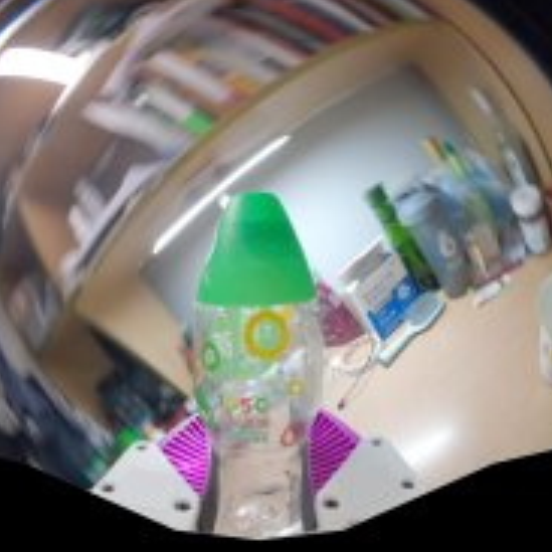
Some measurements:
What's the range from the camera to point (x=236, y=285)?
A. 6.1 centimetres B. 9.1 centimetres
B

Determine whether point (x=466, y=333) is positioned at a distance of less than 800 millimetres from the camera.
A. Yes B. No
A

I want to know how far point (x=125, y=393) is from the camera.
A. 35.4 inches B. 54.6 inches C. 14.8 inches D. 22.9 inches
D

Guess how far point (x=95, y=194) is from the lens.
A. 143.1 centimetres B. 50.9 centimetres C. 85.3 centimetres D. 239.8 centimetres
B

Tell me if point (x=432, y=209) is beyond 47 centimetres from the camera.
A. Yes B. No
B

